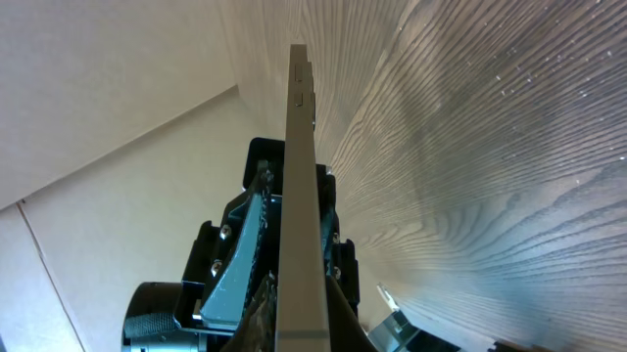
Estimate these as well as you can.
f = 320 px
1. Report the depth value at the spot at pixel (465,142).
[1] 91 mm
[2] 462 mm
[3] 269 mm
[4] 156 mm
3
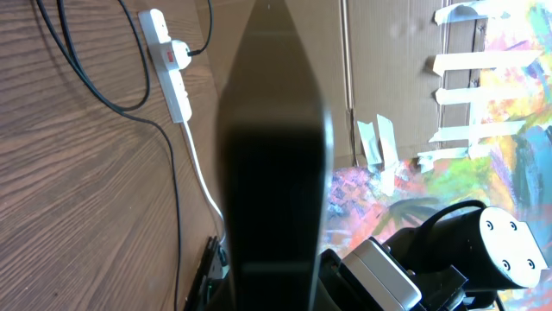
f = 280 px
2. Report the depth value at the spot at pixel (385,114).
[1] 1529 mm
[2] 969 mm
2
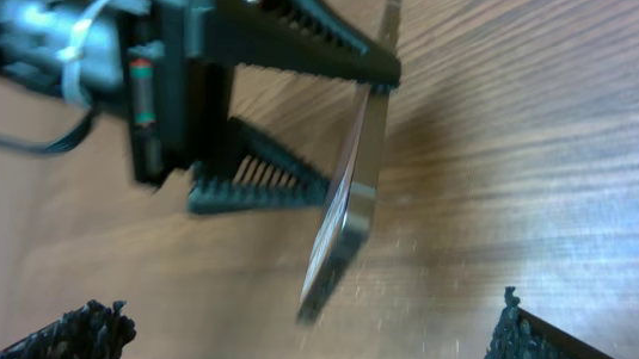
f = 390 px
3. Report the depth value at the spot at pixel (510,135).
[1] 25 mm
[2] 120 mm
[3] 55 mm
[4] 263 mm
4
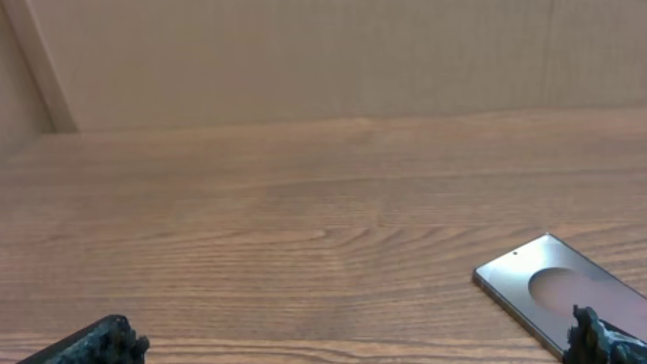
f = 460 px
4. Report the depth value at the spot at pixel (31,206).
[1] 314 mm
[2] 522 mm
2
